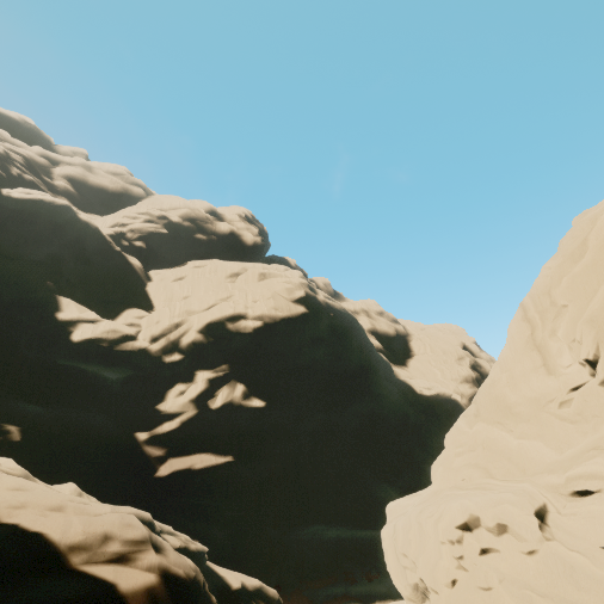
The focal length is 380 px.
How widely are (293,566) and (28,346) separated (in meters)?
34.4

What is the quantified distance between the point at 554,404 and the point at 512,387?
2362 millimetres

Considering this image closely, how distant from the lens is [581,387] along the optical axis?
61.8 feet

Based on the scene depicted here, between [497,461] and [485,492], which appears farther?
[497,461]

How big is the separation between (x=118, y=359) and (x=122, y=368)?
1180 mm

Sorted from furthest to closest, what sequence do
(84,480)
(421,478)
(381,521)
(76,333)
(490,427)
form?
(421,478)
(381,521)
(76,333)
(84,480)
(490,427)

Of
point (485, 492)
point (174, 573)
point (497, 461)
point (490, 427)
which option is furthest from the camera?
point (490, 427)

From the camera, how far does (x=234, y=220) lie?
7962 centimetres

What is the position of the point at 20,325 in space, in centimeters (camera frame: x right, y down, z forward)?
(-2826, 225, 3996)

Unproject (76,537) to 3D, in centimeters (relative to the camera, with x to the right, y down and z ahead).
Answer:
(-393, 412, 713)

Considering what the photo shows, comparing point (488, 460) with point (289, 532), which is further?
point (289, 532)

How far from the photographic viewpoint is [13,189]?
51.8 meters

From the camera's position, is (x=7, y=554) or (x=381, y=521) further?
(x=381, y=521)

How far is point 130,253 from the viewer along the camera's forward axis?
57520 mm

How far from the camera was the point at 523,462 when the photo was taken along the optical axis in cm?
1866

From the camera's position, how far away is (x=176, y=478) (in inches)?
1440

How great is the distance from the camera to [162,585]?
7.21 metres

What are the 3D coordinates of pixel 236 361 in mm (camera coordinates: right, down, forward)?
(-7296, 6628, 44211)

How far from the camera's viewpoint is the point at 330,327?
181ft

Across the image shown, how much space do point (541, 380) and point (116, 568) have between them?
21.1 m

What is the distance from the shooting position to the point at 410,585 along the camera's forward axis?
2121 centimetres

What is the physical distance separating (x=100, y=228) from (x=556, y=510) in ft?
206

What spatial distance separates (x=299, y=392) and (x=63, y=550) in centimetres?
4107
